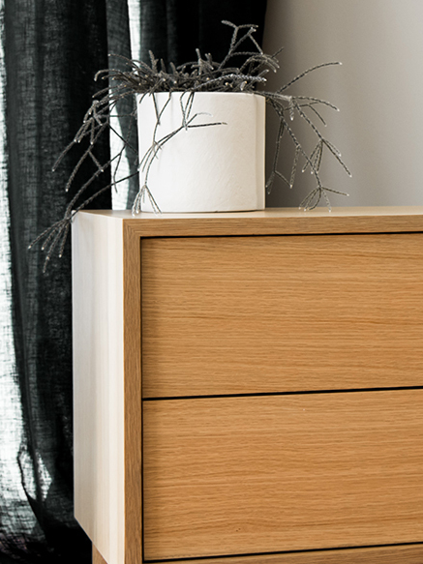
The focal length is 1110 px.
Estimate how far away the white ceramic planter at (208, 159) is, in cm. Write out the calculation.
Edge pixels: (139, 152), (265, 152)
Actual size ≈ 14.7 cm
Size in the image = 265 - 139 = 126 px
Depth = focal length × actual size / size in the image = 1110 × 14.7 / 126 = 129.5 cm
